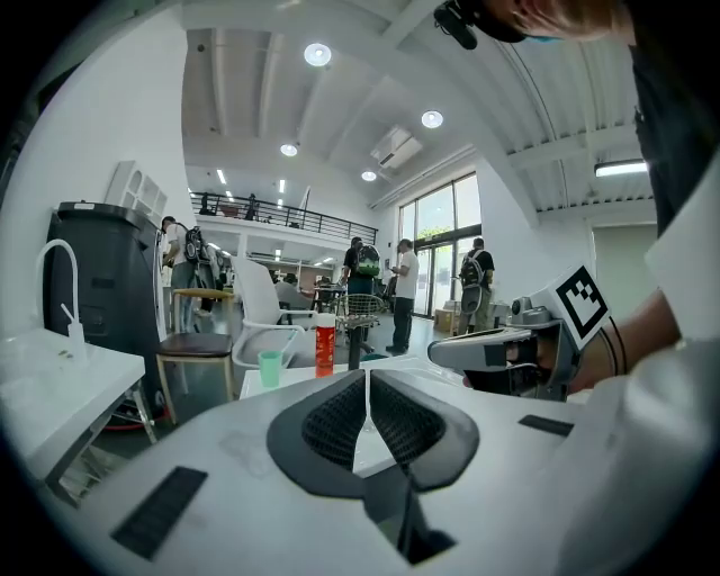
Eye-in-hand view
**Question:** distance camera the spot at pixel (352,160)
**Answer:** Approximately 5.36 m.

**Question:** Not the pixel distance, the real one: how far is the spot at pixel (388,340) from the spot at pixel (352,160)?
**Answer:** 6.19 m or so.

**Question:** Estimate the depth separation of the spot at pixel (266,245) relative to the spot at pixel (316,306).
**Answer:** The spot at pixel (266,245) is 3.79 m farther back.

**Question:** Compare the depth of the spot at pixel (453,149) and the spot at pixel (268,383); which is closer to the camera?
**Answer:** The spot at pixel (268,383).

